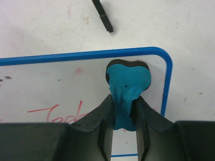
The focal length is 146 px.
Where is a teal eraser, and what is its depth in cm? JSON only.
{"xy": [128, 79], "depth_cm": 11.6}
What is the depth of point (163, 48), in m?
0.278
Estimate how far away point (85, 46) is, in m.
0.302
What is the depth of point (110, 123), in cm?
10.4
